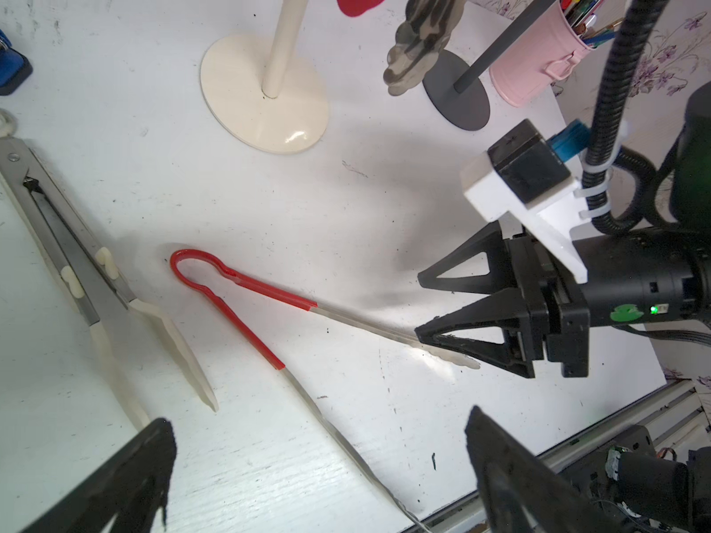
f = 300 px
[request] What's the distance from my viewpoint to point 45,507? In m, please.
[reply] 0.161 m
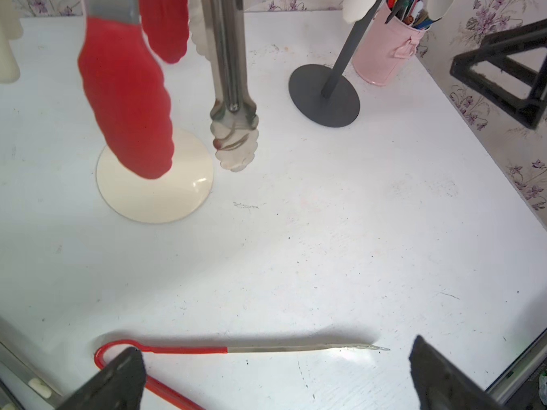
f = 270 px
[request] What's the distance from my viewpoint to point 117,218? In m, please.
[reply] 0.324 m
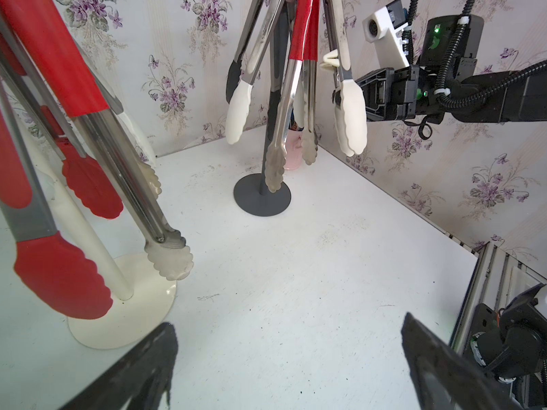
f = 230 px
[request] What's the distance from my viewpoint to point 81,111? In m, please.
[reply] 0.165 m
